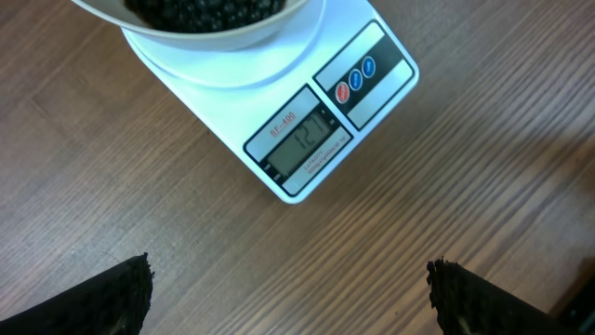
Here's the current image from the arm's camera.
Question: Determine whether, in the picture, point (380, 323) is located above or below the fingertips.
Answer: In the picture, point (380, 323) is below the fingertips.

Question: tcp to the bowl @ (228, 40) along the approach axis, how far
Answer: Roughly 3.3 inches ahead of the tips.

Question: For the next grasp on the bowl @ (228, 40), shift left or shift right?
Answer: Left for the bowl @ (228, 40).

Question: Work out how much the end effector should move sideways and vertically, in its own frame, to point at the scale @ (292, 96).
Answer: Move the gripper 0.2 inches to the left and 0.9 inches up.

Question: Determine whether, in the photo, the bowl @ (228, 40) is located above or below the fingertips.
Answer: The bowl @ (228, 40) appears above the fingertips in the photo.

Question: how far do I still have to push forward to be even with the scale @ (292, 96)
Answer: It's 5.9 inches.

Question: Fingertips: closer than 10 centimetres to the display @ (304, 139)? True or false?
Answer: false

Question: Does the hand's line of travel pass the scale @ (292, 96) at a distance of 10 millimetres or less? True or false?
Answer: false

